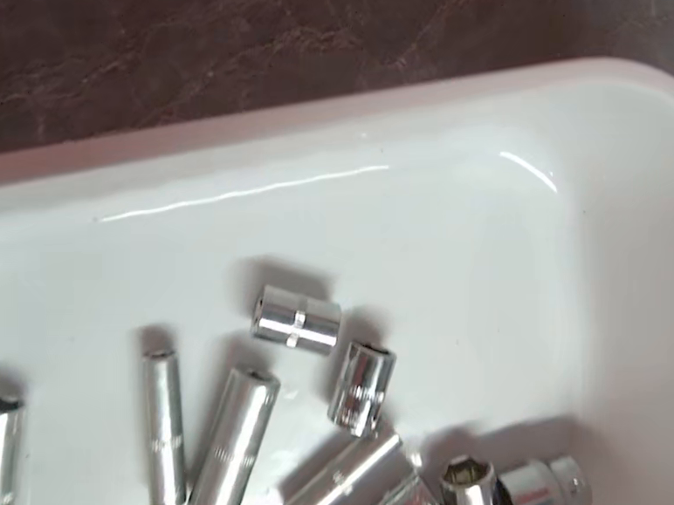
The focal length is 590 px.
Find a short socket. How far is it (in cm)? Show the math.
Pixel: (363, 376)
Edges: (348, 430), (372, 346)
Apparent span = √((372 − 348)² + (430 − 346)²) = 87 px
True span ≈ 2.7 cm
Depth = focal length × true span / apparent span = 590 × 2.7 / 87 = 18.3 cm
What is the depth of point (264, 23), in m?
0.182
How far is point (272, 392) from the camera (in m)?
0.189
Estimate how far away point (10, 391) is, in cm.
18.1
